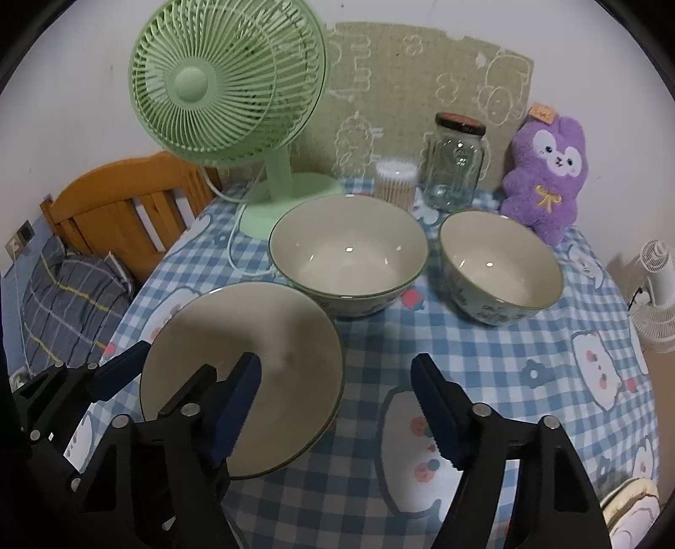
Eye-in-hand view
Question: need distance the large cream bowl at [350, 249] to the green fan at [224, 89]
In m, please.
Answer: 0.188 m

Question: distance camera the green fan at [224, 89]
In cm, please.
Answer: 14.8 cm

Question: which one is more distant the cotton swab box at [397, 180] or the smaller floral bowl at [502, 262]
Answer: the cotton swab box

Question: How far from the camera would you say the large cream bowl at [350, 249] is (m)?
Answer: 0.245 m

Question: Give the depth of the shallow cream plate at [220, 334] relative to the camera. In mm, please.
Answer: 168 mm

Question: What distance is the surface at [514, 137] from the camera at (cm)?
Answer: 28.9 cm

